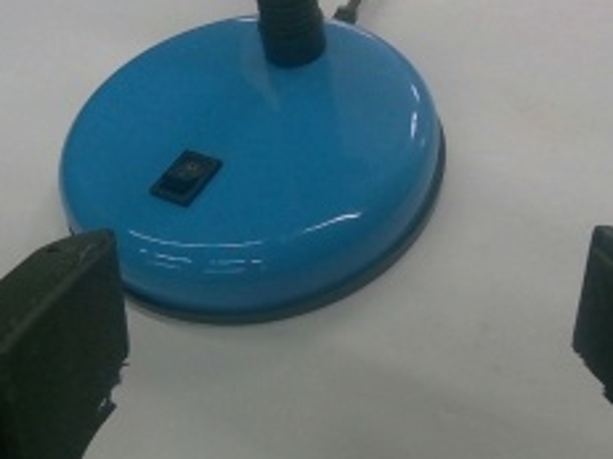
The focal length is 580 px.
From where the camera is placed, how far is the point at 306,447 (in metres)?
0.16

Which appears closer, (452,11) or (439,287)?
(439,287)

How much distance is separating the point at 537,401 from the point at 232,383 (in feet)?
0.29

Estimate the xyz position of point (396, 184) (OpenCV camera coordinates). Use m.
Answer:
(0.029, -0.014, 0.184)

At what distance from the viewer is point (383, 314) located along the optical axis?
179 millimetres

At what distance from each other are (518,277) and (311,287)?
0.216ft

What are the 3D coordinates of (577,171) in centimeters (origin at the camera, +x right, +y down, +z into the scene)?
(9.7, -2.1, 20.7)

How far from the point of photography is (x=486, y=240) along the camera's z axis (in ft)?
0.63

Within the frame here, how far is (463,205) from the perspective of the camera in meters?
0.20

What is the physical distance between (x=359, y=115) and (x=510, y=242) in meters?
0.07

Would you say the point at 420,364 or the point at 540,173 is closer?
the point at 420,364

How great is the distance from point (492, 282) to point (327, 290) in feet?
0.17

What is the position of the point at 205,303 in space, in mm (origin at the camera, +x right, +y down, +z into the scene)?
(-31, 23, 178)

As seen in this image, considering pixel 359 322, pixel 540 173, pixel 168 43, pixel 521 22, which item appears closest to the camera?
pixel 359 322

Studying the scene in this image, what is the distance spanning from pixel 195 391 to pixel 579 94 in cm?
18.5

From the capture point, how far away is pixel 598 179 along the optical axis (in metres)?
0.20

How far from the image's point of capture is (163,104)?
216 millimetres

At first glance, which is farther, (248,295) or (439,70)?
(439,70)

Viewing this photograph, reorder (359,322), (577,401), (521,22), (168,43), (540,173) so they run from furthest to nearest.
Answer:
(521,22) → (168,43) → (540,173) → (359,322) → (577,401)

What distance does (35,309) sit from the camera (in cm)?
7.3

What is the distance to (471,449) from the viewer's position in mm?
150

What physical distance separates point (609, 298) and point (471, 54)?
0.19 m

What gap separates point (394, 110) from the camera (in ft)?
0.66
